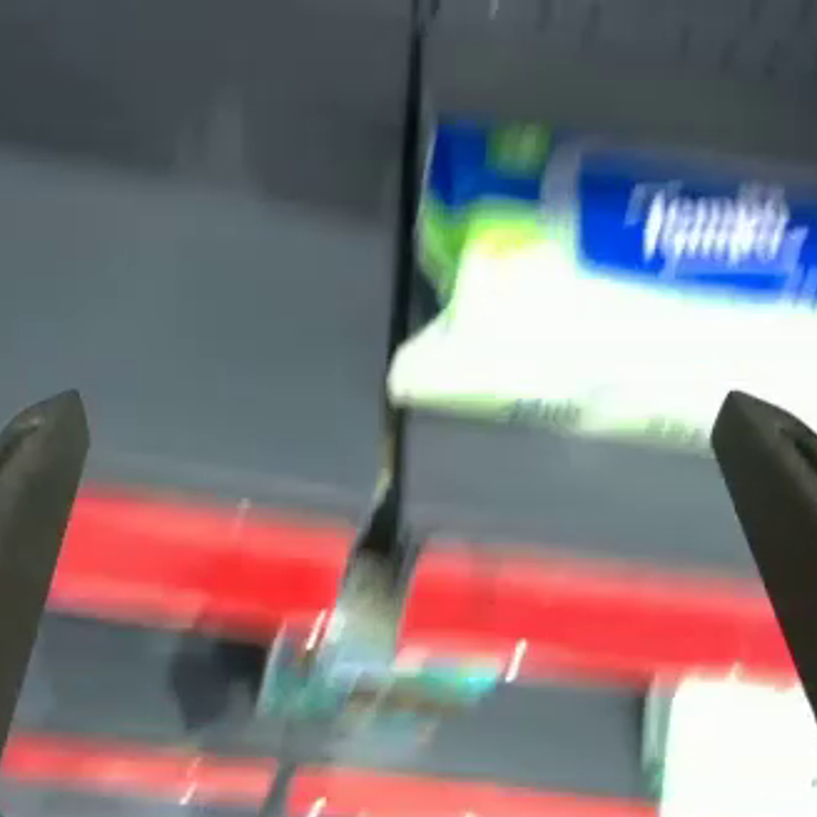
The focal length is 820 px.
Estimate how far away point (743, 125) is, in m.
0.40
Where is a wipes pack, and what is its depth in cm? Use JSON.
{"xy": [686, 297], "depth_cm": 26.3}
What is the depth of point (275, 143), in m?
0.34
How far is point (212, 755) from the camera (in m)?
0.58
